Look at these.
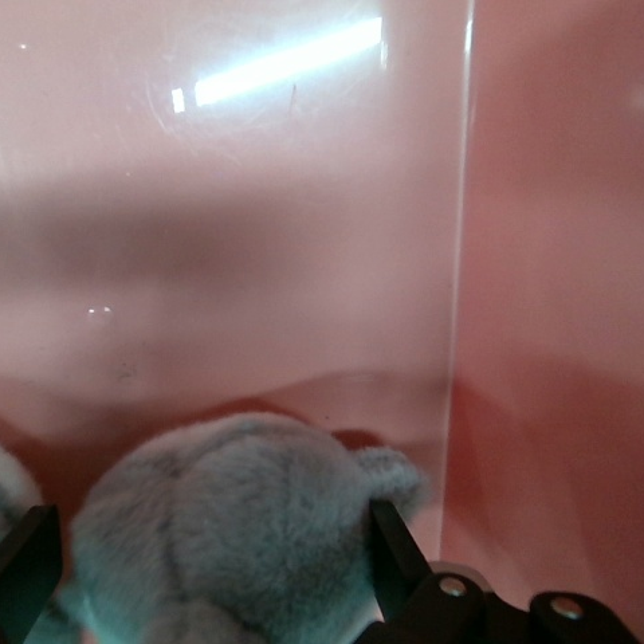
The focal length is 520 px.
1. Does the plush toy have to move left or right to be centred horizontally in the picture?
right
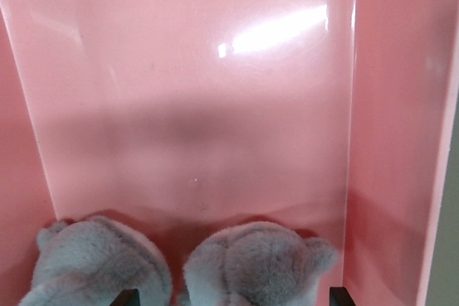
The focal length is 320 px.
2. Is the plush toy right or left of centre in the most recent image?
left
